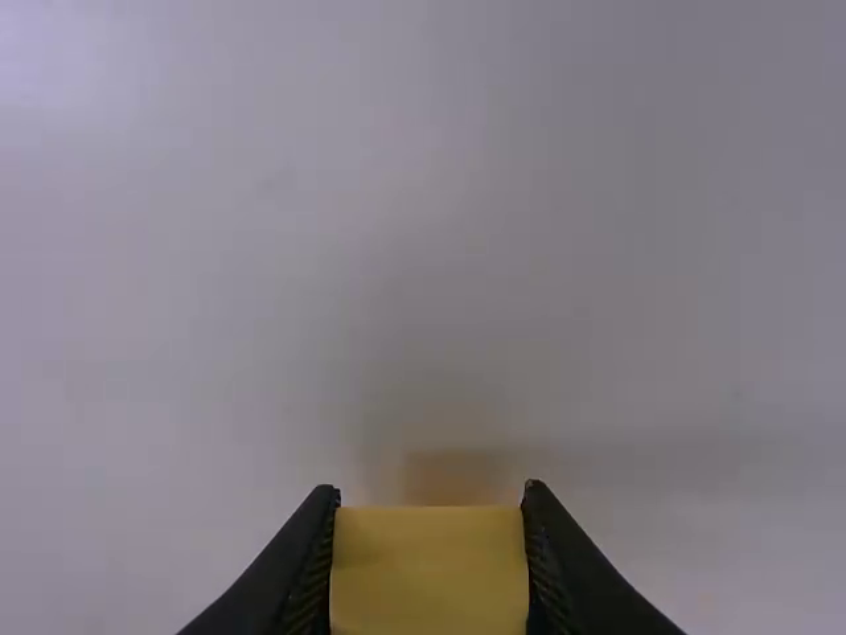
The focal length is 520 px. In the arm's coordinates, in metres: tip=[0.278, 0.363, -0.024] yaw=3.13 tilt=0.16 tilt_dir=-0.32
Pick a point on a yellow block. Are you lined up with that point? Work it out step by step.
Yellow block: at (428, 568)
Where the gripper would land: (428, 513)
Gap right in the picture ≈ 0.001 m
Gap up in the picture ≈ -0.001 m
Picture right, in the arm's axes = (cos(yaw), sin(yaw)) = (cos(3.13), sin(3.13)) = (-1.000, 0.012)
Picture up, in the arm's axes = (-sin(yaw), cos(yaw)) = (-0.012, -1.000)
Move = gap right × picture right + gap up × picture up = 0.001 × (-1.000, 0.012) + (-0.001) × (-0.012, -1.000) = (-0.001, 0.001) m
Target = tip + move = (0.278, 0.363) + (-0.001, 0.001) = (0.277, 0.364) m
Distance to move = √((-0.001)² + 0.001²) = 0.001 m
Lined up (within 0.02 m)? 0.001 < 0.02, so yes
